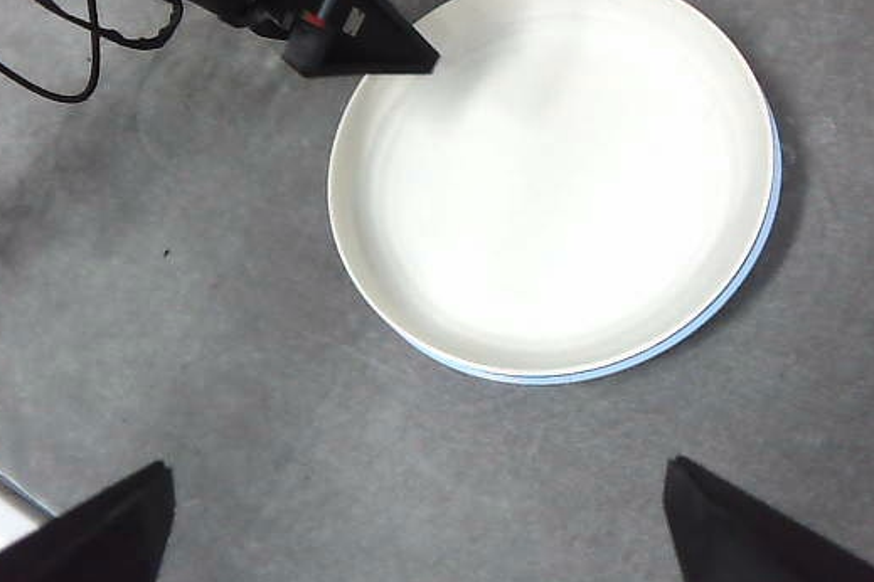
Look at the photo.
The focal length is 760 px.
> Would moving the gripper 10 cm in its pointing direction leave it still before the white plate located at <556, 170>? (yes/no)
Yes.
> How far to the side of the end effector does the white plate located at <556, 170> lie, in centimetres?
6.8 cm right, roughly.
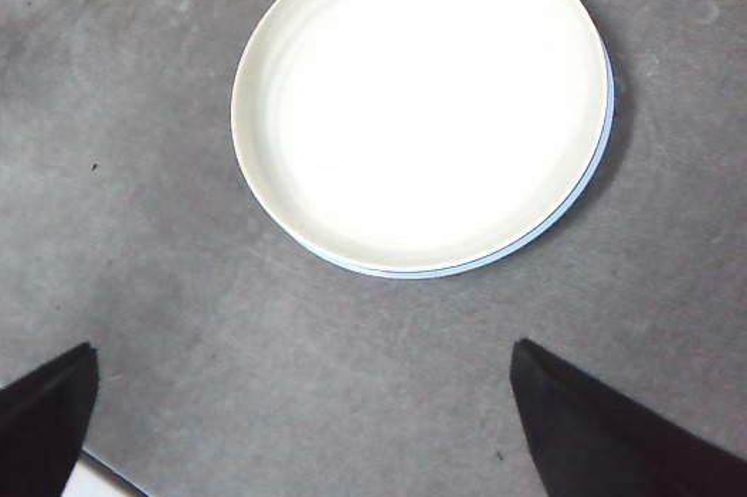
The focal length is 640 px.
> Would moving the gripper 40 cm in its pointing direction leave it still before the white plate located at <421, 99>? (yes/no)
No.
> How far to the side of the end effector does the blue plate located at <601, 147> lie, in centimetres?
14.6 cm right, roughly.
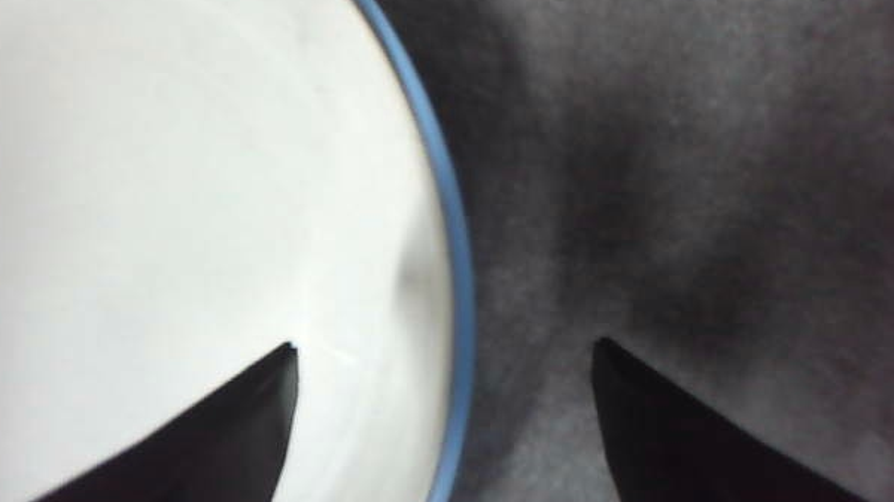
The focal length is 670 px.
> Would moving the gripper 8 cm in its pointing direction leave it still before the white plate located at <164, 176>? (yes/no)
No.
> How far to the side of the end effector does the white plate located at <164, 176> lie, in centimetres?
6.8 cm left, roughly.
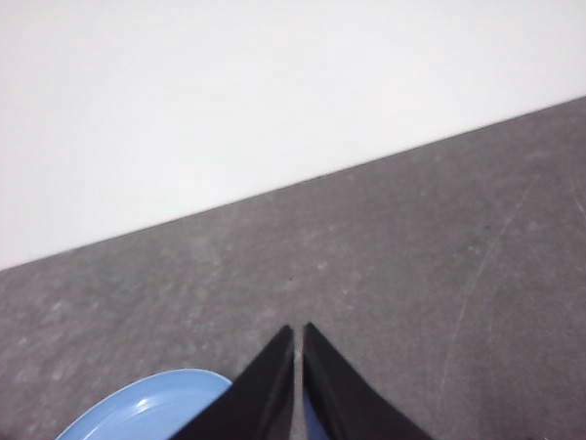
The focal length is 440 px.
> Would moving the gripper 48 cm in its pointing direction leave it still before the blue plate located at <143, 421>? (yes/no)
No.
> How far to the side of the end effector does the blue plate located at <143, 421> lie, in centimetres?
13.7 cm left, roughly.
